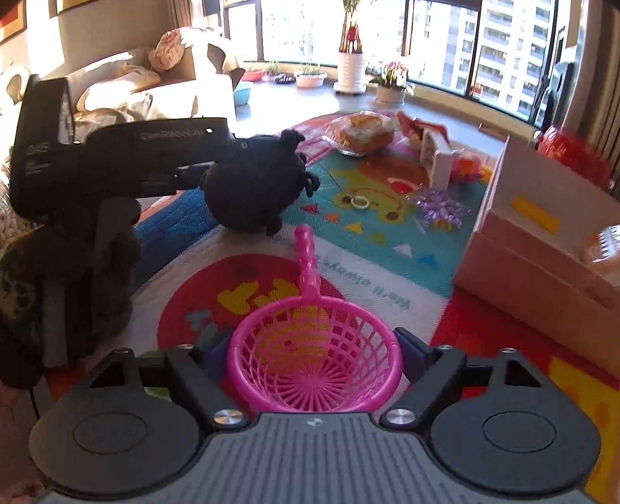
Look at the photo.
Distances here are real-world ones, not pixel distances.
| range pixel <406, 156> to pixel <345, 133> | 0.08 metres |
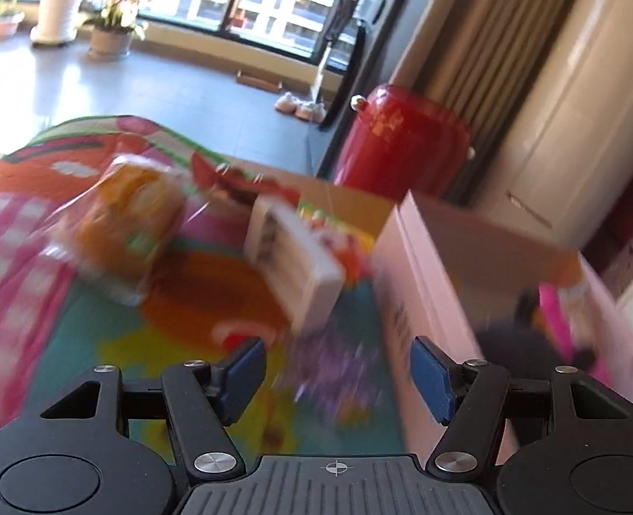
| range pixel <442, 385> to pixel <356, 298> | 0.17 metres |
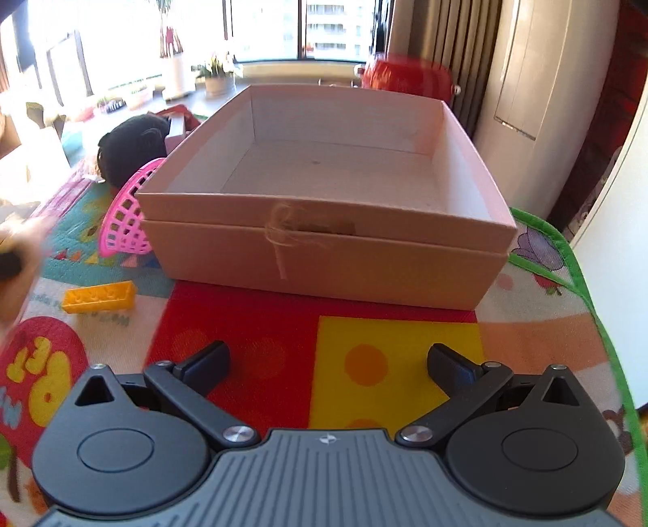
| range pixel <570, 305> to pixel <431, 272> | 0.13 metres |
